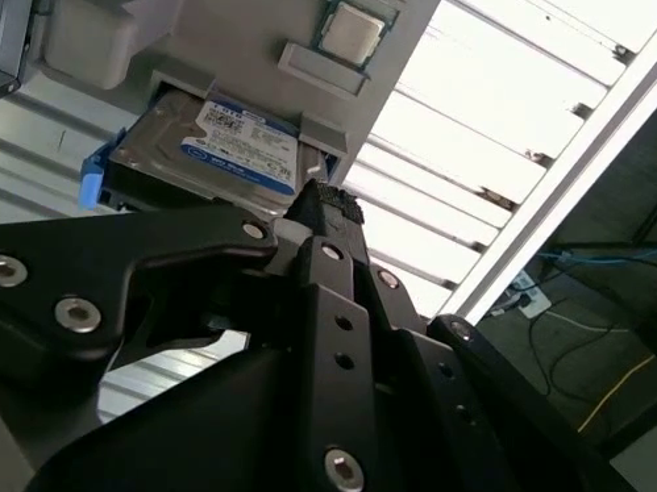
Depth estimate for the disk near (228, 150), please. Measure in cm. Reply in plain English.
The disk near (228, 150) lies at roughly 26.2 centimeters from the camera.
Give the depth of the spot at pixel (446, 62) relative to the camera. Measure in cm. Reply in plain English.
From where the picture was taken, the spot at pixel (446, 62) is about 34.5 centimeters away.
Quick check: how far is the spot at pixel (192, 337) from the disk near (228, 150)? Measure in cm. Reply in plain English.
Between the spot at pixel (192, 337) and the disk near (228, 150), the distance is 17.3 centimeters.
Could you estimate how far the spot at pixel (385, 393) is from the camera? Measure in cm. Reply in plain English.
The spot at pixel (385, 393) sits 9.7 centimeters from the camera.
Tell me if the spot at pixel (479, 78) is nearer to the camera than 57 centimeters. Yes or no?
Yes.
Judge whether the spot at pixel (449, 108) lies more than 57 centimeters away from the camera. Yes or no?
No.
